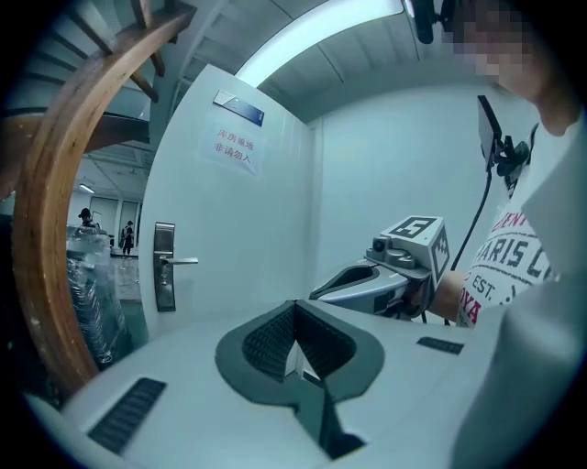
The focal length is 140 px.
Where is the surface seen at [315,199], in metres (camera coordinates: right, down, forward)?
(0.151, -0.253, 0.964)

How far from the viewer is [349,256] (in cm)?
79.7

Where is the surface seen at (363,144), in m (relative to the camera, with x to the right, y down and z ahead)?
(0.470, -0.611, 0.778)

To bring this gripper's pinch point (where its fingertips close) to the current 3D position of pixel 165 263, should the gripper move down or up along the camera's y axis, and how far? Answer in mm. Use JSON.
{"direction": "down", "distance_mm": 49}

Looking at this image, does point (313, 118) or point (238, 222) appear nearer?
point (238, 222)

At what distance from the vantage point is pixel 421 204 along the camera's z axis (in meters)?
0.58

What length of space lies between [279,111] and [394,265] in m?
1.08

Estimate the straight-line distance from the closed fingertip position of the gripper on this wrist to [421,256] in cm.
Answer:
13.9

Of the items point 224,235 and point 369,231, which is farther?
point 369,231

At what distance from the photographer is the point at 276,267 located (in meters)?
0.77

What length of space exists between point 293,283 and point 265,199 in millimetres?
546

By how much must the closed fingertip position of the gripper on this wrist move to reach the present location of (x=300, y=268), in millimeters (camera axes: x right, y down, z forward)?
(36, 177, 798)

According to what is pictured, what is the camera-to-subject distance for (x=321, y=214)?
930 millimetres

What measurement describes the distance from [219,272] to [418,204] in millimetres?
1048

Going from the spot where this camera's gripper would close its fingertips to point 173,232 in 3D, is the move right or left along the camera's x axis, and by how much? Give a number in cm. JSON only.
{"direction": "left", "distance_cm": 45.6}

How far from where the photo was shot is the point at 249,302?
0.65 metres

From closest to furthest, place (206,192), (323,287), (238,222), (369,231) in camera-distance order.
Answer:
(323,287) < (206,192) < (238,222) < (369,231)

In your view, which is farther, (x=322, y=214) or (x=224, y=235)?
(x=322, y=214)

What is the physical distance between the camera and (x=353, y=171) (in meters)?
0.82

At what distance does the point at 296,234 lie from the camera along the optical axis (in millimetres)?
875

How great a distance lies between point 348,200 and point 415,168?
45.0cm

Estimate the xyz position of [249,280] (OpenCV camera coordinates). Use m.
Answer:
(-0.222, 0.230, 0.650)

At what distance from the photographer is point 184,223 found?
0.45 metres

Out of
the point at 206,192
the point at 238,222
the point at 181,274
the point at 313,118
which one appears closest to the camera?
the point at 181,274

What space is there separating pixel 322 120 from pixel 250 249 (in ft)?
3.90

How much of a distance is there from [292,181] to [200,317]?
876 millimetres

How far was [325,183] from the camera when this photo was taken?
930 mm
